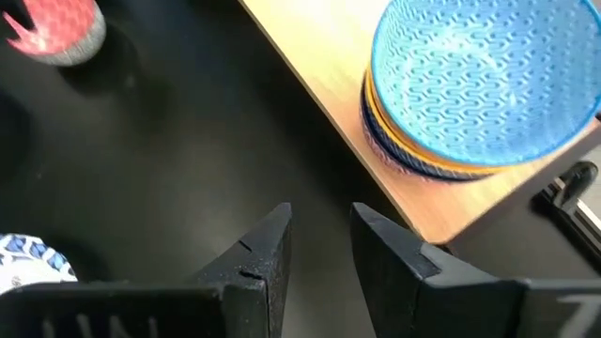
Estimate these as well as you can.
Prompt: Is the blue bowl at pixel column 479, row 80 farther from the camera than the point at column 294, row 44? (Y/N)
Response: N.

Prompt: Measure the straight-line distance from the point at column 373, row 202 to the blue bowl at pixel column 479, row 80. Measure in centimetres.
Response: 23.9 cm.

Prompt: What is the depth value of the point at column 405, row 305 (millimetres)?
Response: 66 mm.

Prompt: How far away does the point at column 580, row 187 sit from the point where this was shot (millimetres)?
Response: 377 mm.

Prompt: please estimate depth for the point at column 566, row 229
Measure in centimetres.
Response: 38.1 cm.

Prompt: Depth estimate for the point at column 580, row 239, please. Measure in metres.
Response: 0.378 m.

